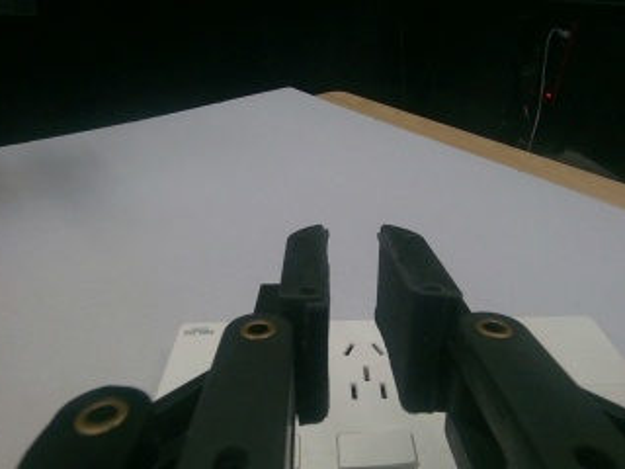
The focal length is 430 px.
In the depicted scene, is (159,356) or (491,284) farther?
(491,284)

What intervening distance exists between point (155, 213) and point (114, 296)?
0.328 feet

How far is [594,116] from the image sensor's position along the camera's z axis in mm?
1736

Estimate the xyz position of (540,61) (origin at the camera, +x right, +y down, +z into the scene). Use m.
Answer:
(0.941, -0.716, 1.761)

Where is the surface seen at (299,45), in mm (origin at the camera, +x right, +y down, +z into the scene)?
(-32, -465, 1045)

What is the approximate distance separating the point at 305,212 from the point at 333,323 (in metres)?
0.149

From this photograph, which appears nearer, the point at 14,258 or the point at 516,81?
the point at 14,258

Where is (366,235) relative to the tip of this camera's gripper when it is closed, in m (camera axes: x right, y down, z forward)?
(0.034, -0.006, 0.215)

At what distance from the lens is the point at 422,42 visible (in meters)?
1.472

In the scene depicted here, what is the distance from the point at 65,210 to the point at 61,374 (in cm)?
18.4

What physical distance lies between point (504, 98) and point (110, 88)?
1414mm

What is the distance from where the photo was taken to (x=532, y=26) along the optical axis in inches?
64.75

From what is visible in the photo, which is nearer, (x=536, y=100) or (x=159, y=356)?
(x=159, y=356)

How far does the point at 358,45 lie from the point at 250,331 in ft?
4.464

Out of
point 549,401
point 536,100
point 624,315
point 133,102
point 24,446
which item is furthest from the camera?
point 536,100

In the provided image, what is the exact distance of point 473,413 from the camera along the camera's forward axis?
2.69 inches

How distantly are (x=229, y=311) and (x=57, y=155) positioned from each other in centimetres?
32.5

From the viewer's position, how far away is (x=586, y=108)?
1764mm

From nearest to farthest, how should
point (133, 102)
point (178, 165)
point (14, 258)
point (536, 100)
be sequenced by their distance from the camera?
point (14, 258) < point (178, 165) < point (133, 102) < point (536, 100)

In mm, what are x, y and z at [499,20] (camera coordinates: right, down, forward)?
(627, -720, 1428)

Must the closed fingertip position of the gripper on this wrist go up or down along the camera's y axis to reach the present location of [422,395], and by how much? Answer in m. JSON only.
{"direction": "down", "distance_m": 0.024}

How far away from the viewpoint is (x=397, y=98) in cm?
160.0

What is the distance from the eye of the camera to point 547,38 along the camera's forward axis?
1.715m

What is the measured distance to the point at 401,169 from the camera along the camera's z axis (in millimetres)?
422

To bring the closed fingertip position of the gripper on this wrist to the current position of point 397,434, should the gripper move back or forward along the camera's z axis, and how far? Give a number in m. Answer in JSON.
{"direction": "forward", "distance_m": 0.056}

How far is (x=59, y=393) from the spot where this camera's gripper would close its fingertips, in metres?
0.184

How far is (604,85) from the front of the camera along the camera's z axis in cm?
166.7
